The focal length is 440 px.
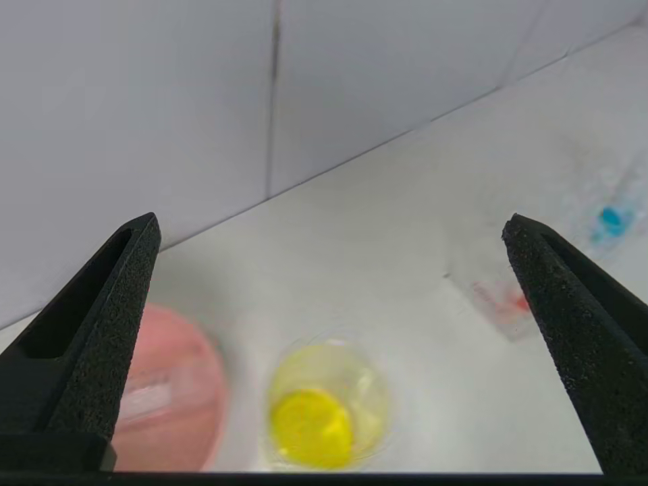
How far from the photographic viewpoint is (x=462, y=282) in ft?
1.476

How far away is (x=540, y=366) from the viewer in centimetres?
41.7

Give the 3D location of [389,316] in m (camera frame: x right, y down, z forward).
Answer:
(0.063, 0.071, 0.424)

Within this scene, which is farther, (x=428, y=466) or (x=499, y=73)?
(x=499, y=73)

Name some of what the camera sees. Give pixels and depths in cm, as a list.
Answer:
- bowl (169, 391): 34.0 cm

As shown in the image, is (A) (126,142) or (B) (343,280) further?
(B) (343,280)

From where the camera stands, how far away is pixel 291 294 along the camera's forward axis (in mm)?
423

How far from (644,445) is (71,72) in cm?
29.3

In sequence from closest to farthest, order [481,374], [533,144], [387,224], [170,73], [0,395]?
[0,395], [170,73], [481,374], [387,224], [533,144]

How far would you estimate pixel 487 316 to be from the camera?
431 mm

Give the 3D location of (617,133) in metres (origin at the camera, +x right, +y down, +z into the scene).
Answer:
(0.400, -0.149, 0.615)

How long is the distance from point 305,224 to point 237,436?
0.219m

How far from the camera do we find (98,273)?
0.090 m

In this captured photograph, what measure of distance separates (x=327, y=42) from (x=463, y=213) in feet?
0.818

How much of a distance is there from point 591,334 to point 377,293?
1.160ft

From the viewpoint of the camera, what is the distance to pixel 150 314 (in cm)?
31.0

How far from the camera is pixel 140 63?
0.268 m

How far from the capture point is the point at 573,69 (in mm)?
688
